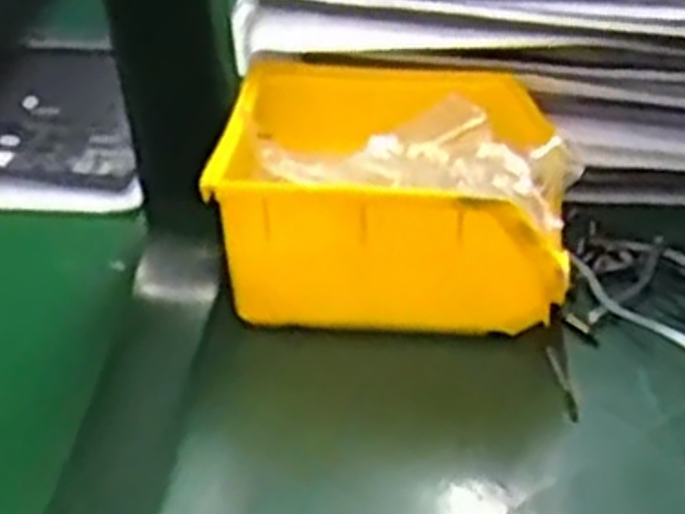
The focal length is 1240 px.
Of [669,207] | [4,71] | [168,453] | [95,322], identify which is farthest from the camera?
[4,71]

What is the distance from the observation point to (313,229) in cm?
47.6

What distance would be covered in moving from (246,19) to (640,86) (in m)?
0.177

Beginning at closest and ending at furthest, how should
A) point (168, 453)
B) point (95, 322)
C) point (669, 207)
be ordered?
1. point (168, 453)
2. point (95, 322)
3. point (669, 207)

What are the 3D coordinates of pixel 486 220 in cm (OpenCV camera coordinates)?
(5.3, -1.4, 45.9)

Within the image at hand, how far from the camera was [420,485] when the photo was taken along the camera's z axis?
44.6 centimetres

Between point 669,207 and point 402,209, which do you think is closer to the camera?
point 402,209

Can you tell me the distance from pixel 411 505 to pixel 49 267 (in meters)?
0.213

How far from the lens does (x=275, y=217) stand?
0.472m

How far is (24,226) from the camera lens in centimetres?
58.9

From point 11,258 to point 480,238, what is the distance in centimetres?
22.2

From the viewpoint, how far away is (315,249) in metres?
0.482

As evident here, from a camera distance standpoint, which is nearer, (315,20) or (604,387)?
(604,387)

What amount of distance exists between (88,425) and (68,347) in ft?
0.150

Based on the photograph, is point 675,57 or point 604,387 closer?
point 604,387

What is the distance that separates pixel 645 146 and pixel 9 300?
28.9 cm

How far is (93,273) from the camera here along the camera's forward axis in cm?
56.2

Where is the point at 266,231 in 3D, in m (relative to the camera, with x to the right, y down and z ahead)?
(-0.029, -0.010, 0.478)

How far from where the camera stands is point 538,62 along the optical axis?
538mm

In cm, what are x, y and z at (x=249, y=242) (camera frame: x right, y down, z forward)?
(-3.5, -0.6, 48.2)

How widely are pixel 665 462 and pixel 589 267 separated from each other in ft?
0.383

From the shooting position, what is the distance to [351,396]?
1.600ft

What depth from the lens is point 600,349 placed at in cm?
49.1
